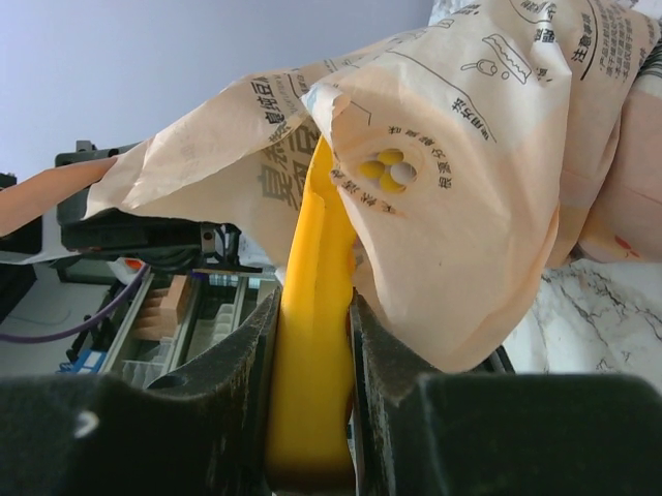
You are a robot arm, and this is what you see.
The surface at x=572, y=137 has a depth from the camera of 15 centimeters.
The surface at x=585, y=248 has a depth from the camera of 18 centimeters.
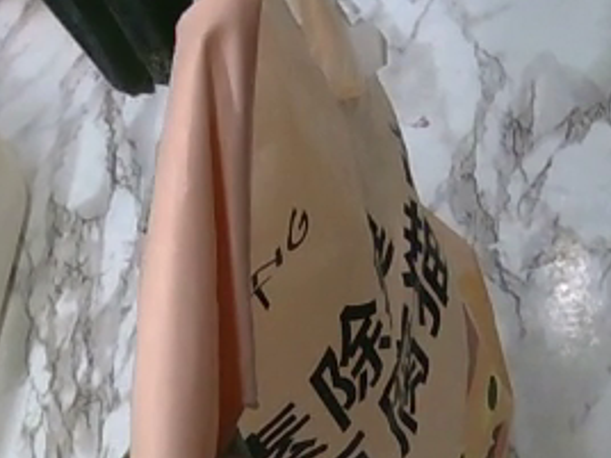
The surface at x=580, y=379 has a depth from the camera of 35 centimeters.
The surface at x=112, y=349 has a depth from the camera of 47 centimeters.
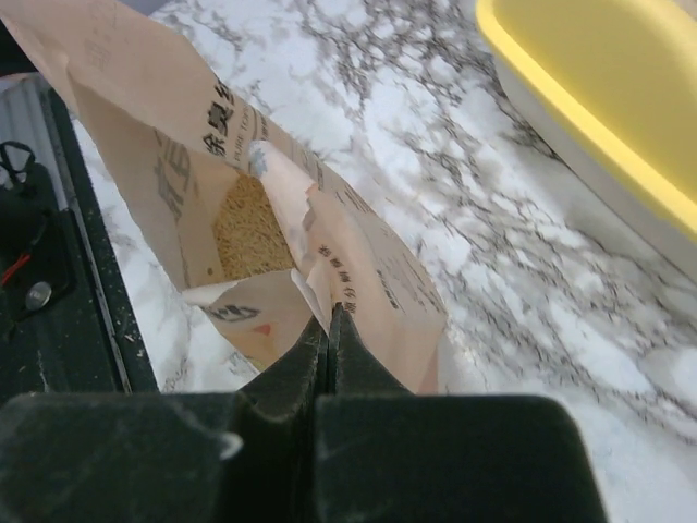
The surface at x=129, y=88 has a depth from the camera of 15 centimeters.
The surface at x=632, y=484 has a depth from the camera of 25 centimeters.
